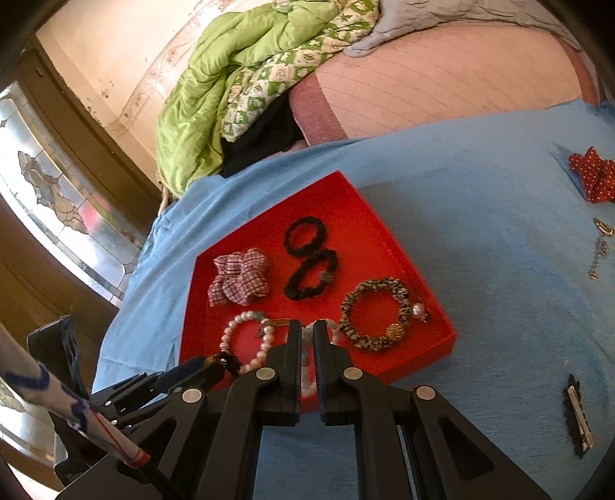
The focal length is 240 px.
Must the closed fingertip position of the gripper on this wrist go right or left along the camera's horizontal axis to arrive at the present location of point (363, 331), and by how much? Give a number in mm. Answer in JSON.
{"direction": "right", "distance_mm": 45}

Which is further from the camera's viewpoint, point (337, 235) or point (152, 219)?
point (152, 219)

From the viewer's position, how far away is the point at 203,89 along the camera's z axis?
1.439 ft

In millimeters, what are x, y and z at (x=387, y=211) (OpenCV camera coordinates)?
(91, -58, 241)

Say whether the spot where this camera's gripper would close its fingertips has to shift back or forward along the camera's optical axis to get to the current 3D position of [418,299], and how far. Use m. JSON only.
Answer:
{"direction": "forward", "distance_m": 0.031}

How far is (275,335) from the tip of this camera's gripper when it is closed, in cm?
8.9

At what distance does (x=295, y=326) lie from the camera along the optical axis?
0.359 feet

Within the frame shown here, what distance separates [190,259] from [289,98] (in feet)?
1.337

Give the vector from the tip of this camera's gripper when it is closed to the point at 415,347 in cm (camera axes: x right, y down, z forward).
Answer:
(7.7, 2.0, 1.4)

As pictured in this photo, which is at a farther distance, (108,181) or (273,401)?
(108,181)

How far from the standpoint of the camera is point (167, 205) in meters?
0.723

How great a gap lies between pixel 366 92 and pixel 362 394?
18.65 inches

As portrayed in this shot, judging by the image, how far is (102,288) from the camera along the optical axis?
0.735m

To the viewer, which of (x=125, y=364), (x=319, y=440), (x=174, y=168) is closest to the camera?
(x=319, y=440)

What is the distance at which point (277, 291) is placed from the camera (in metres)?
0.248

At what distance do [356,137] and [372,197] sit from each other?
234mm

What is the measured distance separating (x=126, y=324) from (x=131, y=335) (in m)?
0.058

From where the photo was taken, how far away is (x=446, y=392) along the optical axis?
0.115 meters

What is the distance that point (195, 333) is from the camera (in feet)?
0.815

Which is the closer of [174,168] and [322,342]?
[322,342]

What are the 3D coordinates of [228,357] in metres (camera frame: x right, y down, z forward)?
(-0.068, 0.084, 0.197)

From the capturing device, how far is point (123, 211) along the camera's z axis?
2.736 ft

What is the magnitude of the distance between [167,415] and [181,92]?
2.245ft

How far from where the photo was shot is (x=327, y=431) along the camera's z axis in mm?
137

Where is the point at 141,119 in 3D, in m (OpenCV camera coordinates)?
(-0.751, -0.675, 0.741)

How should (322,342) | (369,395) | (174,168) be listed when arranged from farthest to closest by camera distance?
(174,168) > (322,342) > (369,395)

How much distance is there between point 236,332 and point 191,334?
5.8cm
